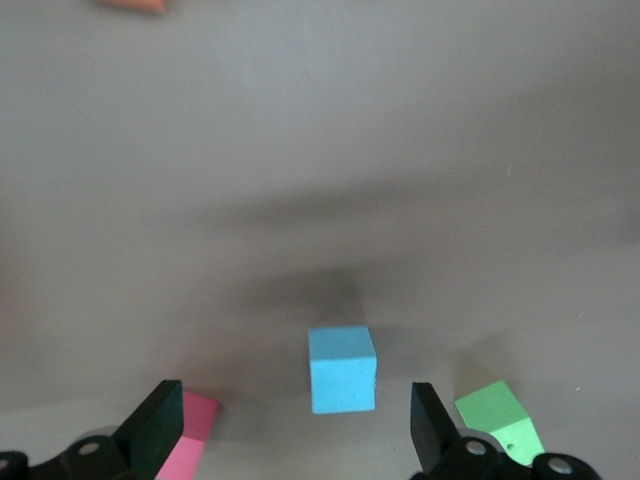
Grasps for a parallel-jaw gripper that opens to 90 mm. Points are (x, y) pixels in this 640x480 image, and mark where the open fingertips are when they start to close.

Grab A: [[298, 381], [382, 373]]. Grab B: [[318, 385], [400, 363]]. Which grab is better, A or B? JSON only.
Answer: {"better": "A", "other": "finger_hits_object"}

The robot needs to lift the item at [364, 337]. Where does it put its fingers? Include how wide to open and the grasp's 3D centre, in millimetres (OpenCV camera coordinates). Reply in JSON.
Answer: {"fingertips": [[300, 369], [380, 363]], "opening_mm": 80, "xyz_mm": [18, 122, 388]}

